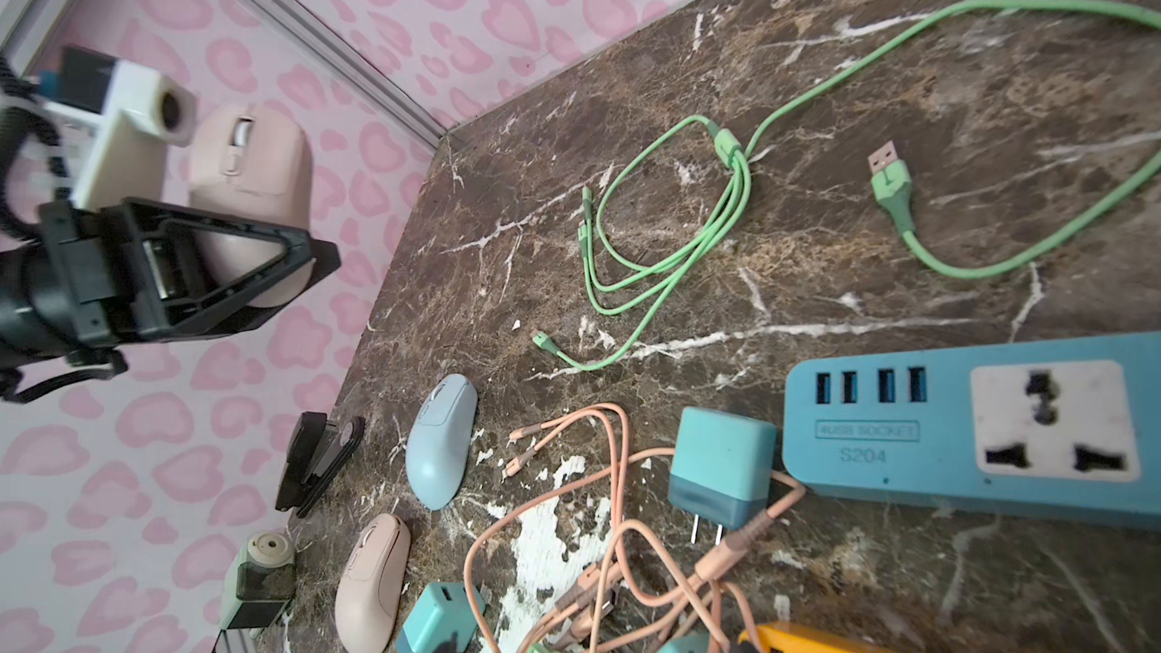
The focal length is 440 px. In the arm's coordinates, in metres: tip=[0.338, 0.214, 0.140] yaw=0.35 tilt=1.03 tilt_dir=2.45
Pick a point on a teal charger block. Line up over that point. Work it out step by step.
Teal charger block: pixel (722, 461)
Going straight down, the gripper lands at: (796, 585)
Gap right in the picture ≈ -0.017 m
Gap up in the picture ≈ 0.048 m
Picture right, in the arm's axes = (cos(yaw), sin(yaw)) = (cos(0.35), sin(0.35)) = (0.939, 0.343)
Picture up, in the arm's axes = (-sin(yaw), cos(yaw)) = (-0.343, 0.939)
Move = gap right · picture right + gap up · picture up = -0.017 · (0.939, 0.343) + 0.048 · (-0.343, 0.939) = (-0.032, 0.039) m
Goal = tip + move = (0.338, 0.214) + (-0.032, 0.039) = (0.306, 0.253) m
Length of the move = √((-0.032)² + 0.039²) = 0.050 m
Lined up already (within 0.02 m)? 0.050 ≥ 0.02, so no
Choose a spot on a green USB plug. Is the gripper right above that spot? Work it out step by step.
Green USB plug: pixel (893, 186)
Going straight down, the gripper lands at: (796, 585)
Gap right in the picture ≈ 0.070 m
Gap up in the picture ≈ 0.165 m
Picture right, in the arm's axes = (cos(yaw), sin(yaw)) = (cos(0.35), sin(0.35)) = (0.939, 0.343)
Picture up, in the arm's axes = (-sin(yaw), cos(yaw)) = (-0.343, 0.939)
Move = gap right · picture right + gap up · picture up = 0.070 · (0.939, 0.343) + 0.165 · (-0.343, 0.939) = (0.009, 0.179) m
Goal = tip + move = (0.338, 0.214) + (0.009, 0.179) = (0.347, 0.393) m
Length of the move = √(0.009² + 0.179²) = 0.179 m
Lined up (within 0.02 m)? 0.179 ≥ 0.02, so no
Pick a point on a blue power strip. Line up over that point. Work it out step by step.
Blue power strip: pixel (1077, 428)
Going straight down, the gripper lands at: (796, 585)
Gap right in the picture ≈ 0.095 m
Gap up in the picture ≈ 0.045 m
Picture right, in the arm's axes = (cos(yaw), sin(yaw)) = (cos(0.35), sin(0.35)) = (0.939, 0.343)
Picture up, in the arm's axes = (-sin(yaw), cos(yaw)) = (-0.343, 0.939)
Move = gap right · picture right + gap up · picture up = 0.095 · (0.939, 0.343) + 0.045 · (-0.343, 0.939) = (0.074, 0.075) m
Goal = tip + move = (0.338, 0.214) + (0.074, 0.075) = (0.412, 0.289) m
Length of the move = √(0.074² + 0.075²) = 0.105 m
Lined up already (within 0.02 m)? 0.105 ≥ 0.02, so no
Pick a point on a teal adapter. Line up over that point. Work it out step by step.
Teal adapter: pixel (438, 606)
Going straight down, the gripper lands at: (796, 585)
Gap right in the picture ≈ -0.211 m
Gap up in the picture ≈ -0.020 m
Picture right, in the arm's axes = (cos(yaw), sin(yaw)) = (cos(0.35), sin(0.35)) = (0.939, 0.343)
Picture up, in the arm's axes = (-sin(yaw), cos(yaw)) = (-0.343, 0.939)
Move = gap right · picture right + gap up · picture up = -0.211 · (0.939, 0.343) + (-0.020) · (-0.343, 0.939) = (-0.191, -0.091) m
Goal = tip + move = (0.338, 0.214) + (-0.191, -0.091) = (0.147, 0.123) m
Length of the move = √((-0.191)² + (-0.091)²) = 0.212 m
Lined up already (within 0.02 m)? 0.212 ≥ 0.02, so no
